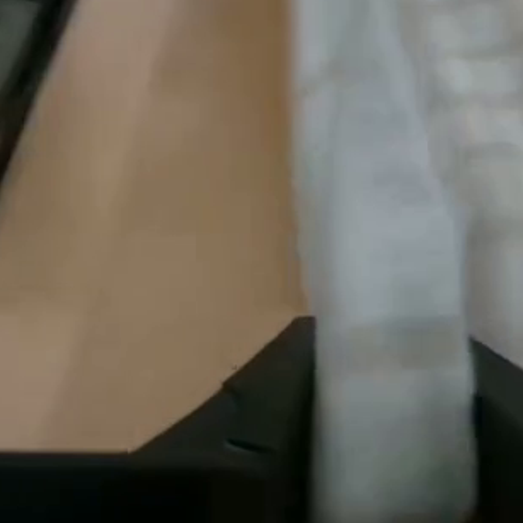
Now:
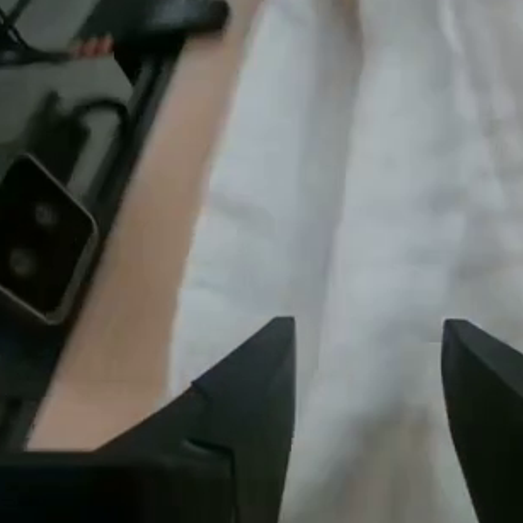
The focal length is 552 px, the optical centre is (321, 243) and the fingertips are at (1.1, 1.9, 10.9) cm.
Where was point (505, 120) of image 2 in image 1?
out of view
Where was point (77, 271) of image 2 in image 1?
out of view
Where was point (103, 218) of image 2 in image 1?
[13, 118]
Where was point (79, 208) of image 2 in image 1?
out of view
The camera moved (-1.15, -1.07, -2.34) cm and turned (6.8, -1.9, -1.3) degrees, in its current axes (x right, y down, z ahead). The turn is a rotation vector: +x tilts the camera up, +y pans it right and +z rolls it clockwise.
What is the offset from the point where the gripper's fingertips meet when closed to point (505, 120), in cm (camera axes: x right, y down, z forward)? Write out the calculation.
In image 1: out of view, so can't triangulate
Depth ≈ 19.4 cm
Right of the camera = (x - centre x) × depth / focal length = (505 - 321) × 19.4 / 552 = 6.5 cm
Down from the camera = (y - centre y) × depth / focal length = (120 - 243) × 19.4 / 552 = -4.3 cm
From the fingertips = (right, down, depth) - fingertips = (6.5, -4.3, 19.4) - (1.1, 1.9, 10.9) = (5.4, -6.2, 8.5) cm
Would closing now pinch that exact spot? no
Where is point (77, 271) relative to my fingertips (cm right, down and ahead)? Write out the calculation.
In image 1: out of view, so can't triangulate
Depth ≈ 18.4 cm
Right of the camera = (x - centre x) × depth / focal length = (77 - 321) × 18.4 / 552 = -8.1 cm
Down from the camera = (y - centre y) × depth / focal length = (271 - 243) × 18.4 / 552 = 0.9 cm
From the fingertips = (right, down, depth) - fingertips = (-8.1, 0.9, 18.4) - (1.1, 1.9, 10.9) = (-9.2, -1.0, 7.5) cm
Would closing now pinch that exact spot? no
